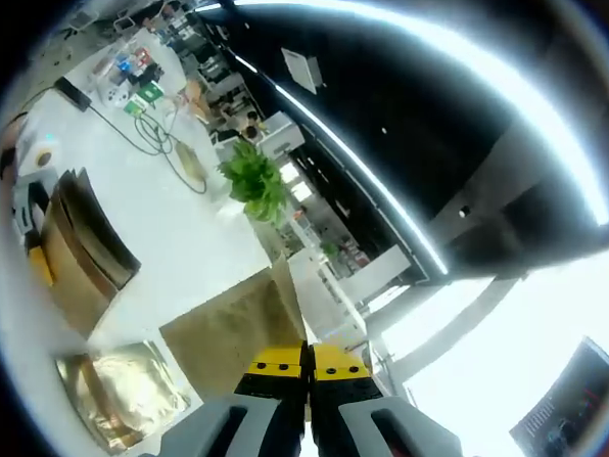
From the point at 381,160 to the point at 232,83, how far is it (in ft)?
16.32

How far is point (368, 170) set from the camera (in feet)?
13.51

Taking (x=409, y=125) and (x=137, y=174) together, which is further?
(x=409, y=125)

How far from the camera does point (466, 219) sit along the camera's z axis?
2.51 metres

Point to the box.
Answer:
(81, 247)

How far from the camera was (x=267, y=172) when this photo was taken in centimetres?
80.4

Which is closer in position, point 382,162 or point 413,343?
point 413,343

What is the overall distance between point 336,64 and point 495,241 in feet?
11.56

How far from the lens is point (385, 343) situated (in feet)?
9.18

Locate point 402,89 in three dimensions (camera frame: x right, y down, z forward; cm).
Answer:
(115.9, -172.9, 206.3)

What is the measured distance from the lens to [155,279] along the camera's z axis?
34.0 centimetres

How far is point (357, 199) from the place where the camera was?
5938mm

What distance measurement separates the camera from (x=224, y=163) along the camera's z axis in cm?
81.5

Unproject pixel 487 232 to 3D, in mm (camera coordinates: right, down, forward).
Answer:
(2512, 19, 2198)

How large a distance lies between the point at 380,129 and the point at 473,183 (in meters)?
1.68

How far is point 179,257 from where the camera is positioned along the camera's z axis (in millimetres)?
456

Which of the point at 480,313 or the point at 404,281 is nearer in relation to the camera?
the point at 480,313

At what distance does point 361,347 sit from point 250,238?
79.41 inches

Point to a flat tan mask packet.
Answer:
(234, 329)
